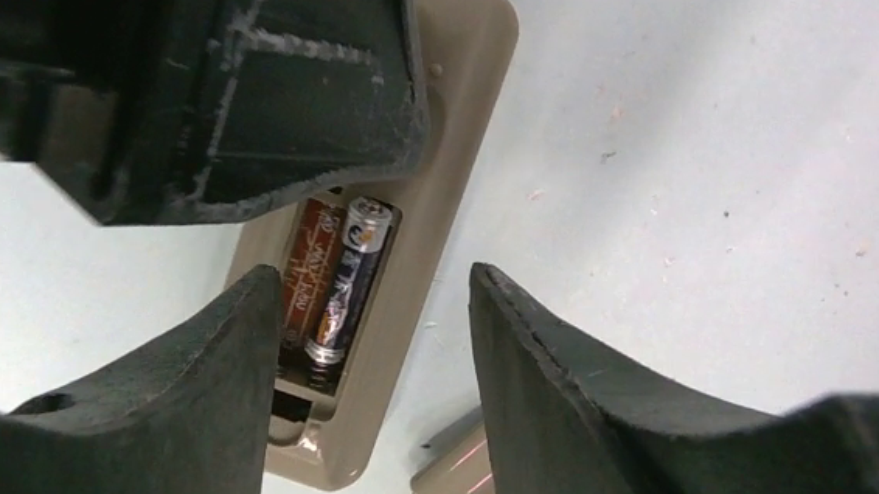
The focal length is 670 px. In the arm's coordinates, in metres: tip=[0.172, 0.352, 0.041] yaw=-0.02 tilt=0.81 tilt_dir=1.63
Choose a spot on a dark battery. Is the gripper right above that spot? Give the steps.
Dark battery: pixel (368, 224)
Where the gripper would land: (378, 270)
Gap right in the picture ~ -0.002 m
Gap up in the picture ~ 0.011 m
Picture right, in the arm's axes = (cos(yaw), sin(yaw)) = (cos(-0.02), sin(-0.02)) = (1.000, -0.020)
Picture up, in the arm's axes = (-sin(yaw), cos(yaw)) = (0.020, 1.000)
Move = gap right * picture right + gap up * picture up = -0.002 * (1.000, -0.020) + 0.011 * (0.020, 1.000) = (-0.002, 0.011) m
New position = tip + move = (0.172, 0.352) + (-0.002, 0.011) = (0.170, 0.363) m
Length of the move = sqrt((-0.002)**2 + 0.011**2) = 0.011 m
Lined up (within 0.02 m)? 0.011 < 0.02, so yes
